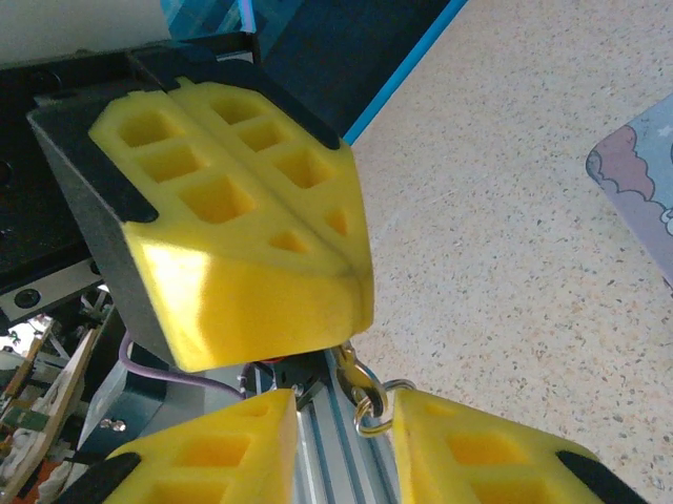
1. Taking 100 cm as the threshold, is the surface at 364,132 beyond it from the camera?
no
